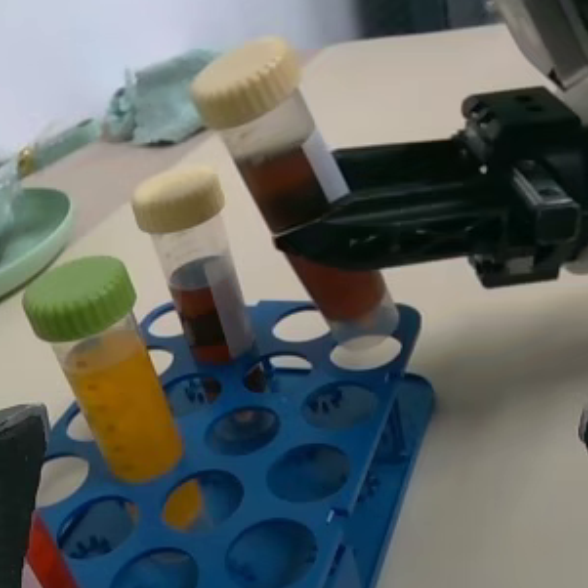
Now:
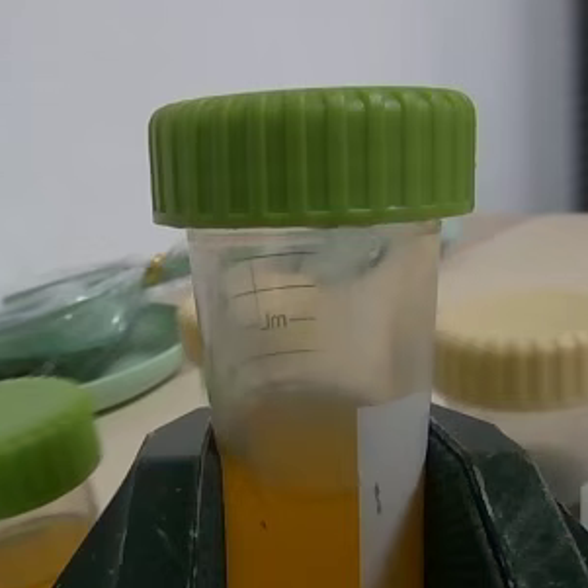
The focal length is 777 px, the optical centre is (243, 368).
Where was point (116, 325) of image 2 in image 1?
[8, 214]
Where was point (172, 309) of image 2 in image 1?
[46, 192]
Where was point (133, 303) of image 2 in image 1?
[14, 193]
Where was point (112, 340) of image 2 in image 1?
[7, 228]
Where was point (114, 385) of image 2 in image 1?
[22, 266]
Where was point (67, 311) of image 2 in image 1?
out of view
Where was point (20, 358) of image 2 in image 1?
out of view
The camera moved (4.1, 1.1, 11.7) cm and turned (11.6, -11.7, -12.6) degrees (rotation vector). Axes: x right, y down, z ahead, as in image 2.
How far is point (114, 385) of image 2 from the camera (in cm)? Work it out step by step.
Same point in image 1: (22, 266)
Lens distortion: small
Corrected for the turn = (22, 266) rotated by (-11.6, 11.7, 12.6) degrees = (196, 397)
Parallax in x = 196 − 114 = 82 px
Pixels from centre = 196 − 243 = -47 px
Depth = (focal length × move right − pixels from centre × move ahead) ÷ parallax = (777 × 4.1 − (-47) × 11.7) ÷ 82 = (3185.7 − (-549.9)) ÷ 82 = 3735.6 ÷ 82 = 45.6 cm
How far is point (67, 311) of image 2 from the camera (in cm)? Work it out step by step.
Same point in image 1: out of view, so can't triangulate
Depth ≈ 47.3 cm
